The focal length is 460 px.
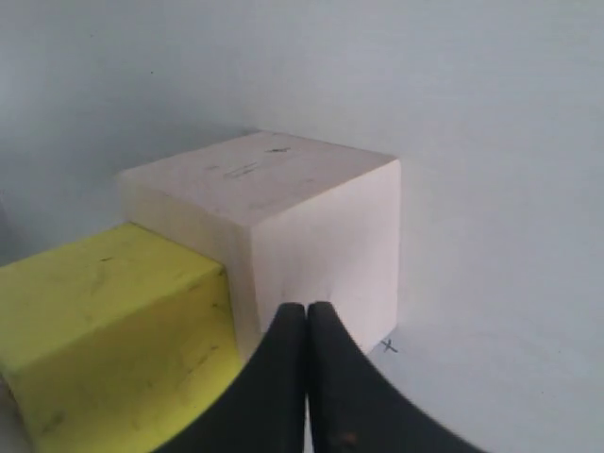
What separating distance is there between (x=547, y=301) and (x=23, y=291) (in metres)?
0.167

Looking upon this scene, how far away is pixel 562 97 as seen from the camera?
136 mm

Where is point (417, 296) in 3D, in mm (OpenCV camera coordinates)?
(50, 38, 199)

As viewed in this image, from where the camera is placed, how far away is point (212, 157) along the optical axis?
195 mm

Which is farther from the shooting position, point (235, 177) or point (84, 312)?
point (235, 177)

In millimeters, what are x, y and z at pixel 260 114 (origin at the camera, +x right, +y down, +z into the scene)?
(-20, -46, 230)

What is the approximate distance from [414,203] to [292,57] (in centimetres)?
8.3

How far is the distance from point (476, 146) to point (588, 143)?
33 mm

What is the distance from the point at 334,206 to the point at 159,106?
181 mm

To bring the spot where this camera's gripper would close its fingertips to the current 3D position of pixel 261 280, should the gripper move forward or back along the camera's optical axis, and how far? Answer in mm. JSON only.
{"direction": "forward", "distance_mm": 20}

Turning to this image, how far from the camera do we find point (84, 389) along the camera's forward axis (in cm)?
11.9

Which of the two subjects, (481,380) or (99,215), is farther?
(99,215)

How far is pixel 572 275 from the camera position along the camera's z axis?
0.494 feet

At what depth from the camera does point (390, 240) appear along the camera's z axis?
0.623 ft

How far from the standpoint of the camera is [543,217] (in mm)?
151

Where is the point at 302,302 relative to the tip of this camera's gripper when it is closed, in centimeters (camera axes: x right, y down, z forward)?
(-0.1, -0.2, 3.7)

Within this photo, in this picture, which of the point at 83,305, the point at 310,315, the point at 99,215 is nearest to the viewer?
the point at 310,315

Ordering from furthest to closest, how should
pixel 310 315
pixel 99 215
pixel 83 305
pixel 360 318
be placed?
1. pixel 99 215
2. pixel 360 318
3. pixel 83 305
4. pixel 310 315

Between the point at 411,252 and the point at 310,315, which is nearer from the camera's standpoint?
the point at 310,315

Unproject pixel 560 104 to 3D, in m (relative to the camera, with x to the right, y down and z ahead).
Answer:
(0.076, -0.030, 0.137)

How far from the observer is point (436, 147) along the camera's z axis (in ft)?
0.555

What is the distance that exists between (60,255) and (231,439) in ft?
0.392

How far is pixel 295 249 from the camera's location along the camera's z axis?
0.487 feet

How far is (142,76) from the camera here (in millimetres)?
297

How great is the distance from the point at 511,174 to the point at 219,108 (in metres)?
0.155

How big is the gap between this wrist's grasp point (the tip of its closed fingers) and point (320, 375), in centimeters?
3.5

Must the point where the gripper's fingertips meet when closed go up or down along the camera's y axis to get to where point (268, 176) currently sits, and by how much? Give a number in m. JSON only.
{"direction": "up", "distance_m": 0.046}
